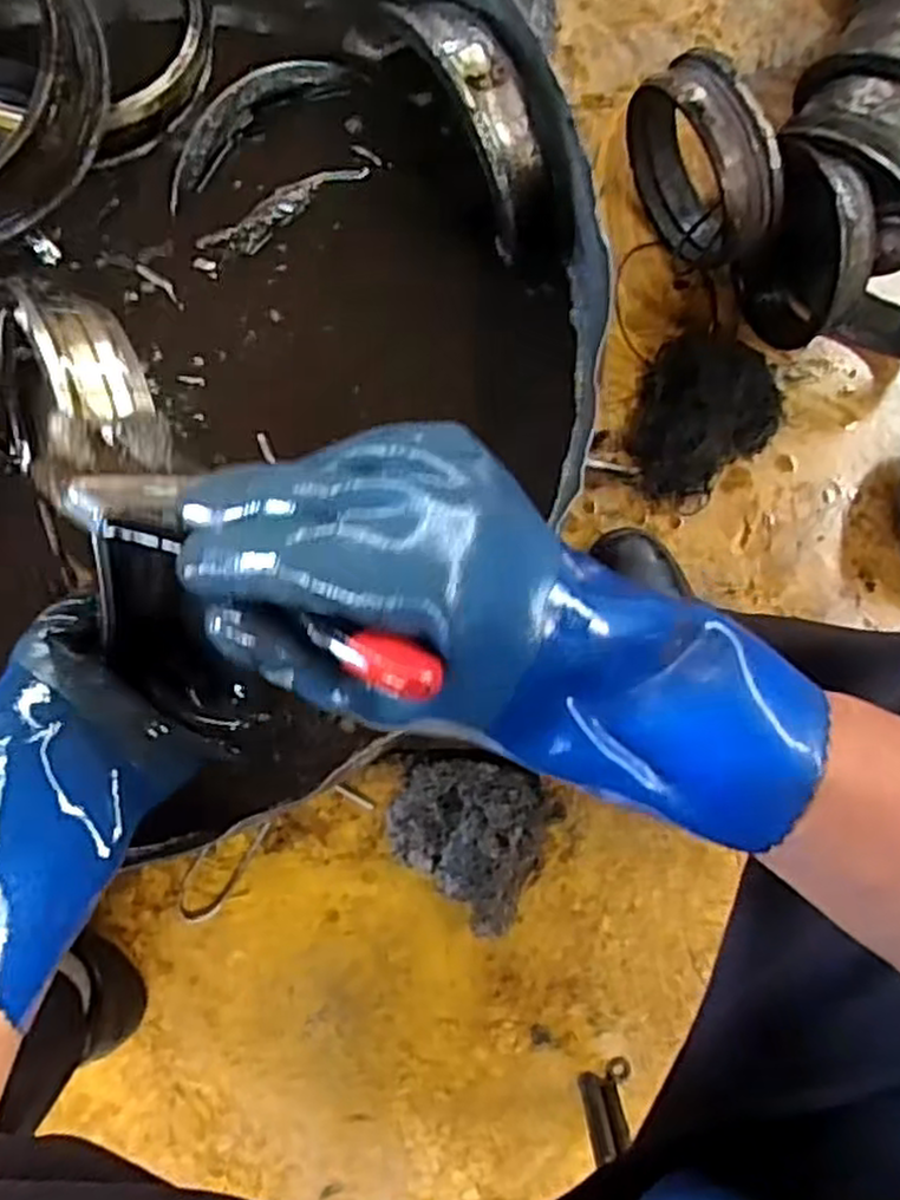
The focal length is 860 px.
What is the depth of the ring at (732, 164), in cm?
81.6
